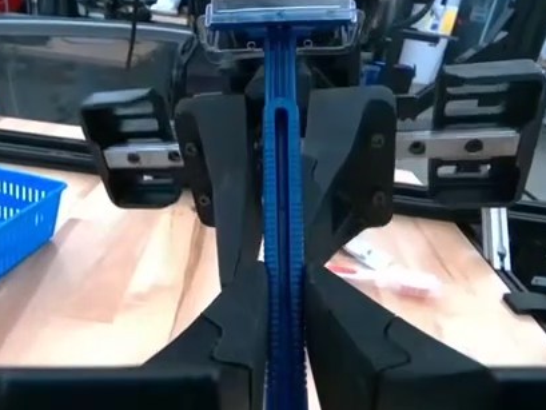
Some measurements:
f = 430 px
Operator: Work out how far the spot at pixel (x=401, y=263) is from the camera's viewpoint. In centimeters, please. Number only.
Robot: 48.0
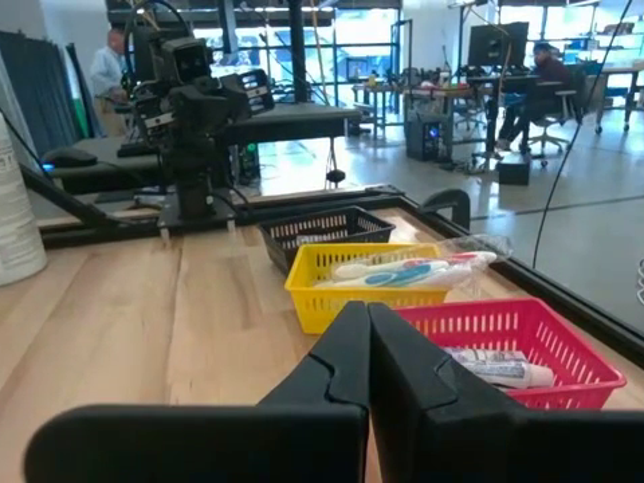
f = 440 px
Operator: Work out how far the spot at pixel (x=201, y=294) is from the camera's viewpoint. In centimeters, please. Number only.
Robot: 52.1
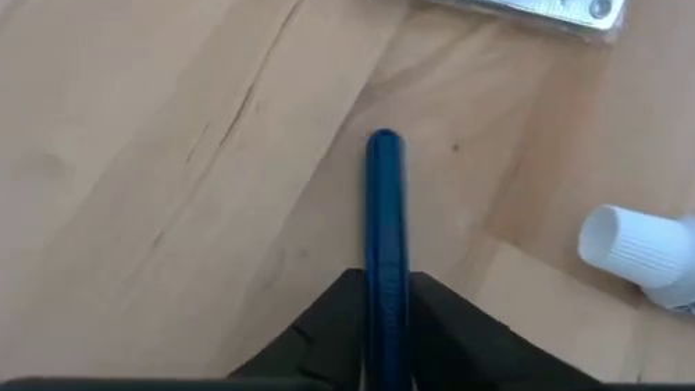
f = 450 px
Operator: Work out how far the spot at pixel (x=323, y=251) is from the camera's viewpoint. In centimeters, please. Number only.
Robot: 10.8
